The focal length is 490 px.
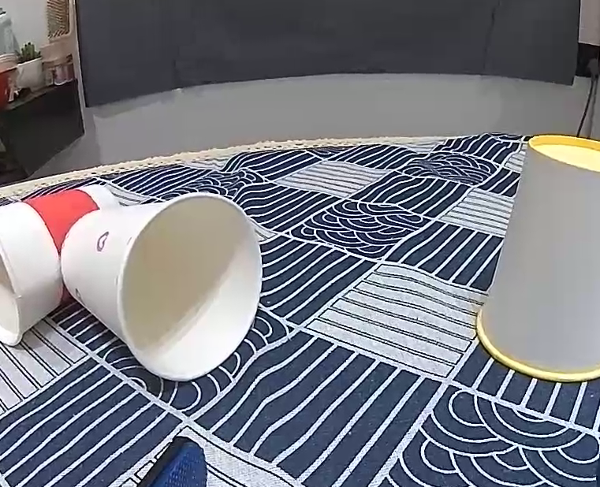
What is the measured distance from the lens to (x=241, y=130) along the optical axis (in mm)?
1072

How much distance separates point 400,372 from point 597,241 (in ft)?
0.312

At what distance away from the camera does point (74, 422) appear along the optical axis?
0.583 feet

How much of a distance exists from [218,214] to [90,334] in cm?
9.9

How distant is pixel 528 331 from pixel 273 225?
0.633 ft

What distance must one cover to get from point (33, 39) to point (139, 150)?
400 millimetres

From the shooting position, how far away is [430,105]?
1.050 metres

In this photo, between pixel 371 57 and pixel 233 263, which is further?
pixel 371 57

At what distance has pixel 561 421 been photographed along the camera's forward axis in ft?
0.510

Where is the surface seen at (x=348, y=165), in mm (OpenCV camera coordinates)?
(42, -72, 439)

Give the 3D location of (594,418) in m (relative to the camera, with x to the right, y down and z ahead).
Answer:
(0.113, 0.067, 0.154)

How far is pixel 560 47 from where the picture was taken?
976 mm

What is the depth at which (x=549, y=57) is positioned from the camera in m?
0.989

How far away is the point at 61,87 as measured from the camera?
94.2 centimetres

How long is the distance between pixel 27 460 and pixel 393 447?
5.77 inches

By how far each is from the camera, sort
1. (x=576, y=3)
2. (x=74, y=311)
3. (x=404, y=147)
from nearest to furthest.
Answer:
(x=74, y=311) → (x=404, y=147) → (x=576, y=3)

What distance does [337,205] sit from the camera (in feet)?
1.164

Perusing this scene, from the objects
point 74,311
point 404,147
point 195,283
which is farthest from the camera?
point 404,147

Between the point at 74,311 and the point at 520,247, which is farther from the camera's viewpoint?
the point at 74,311

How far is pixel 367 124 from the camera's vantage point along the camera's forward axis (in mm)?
1068

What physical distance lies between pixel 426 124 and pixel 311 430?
1.006m

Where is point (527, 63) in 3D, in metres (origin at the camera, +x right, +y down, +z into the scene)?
(0.506, -0.441, 0.996)

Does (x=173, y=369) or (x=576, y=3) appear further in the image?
(x=576, y=3)
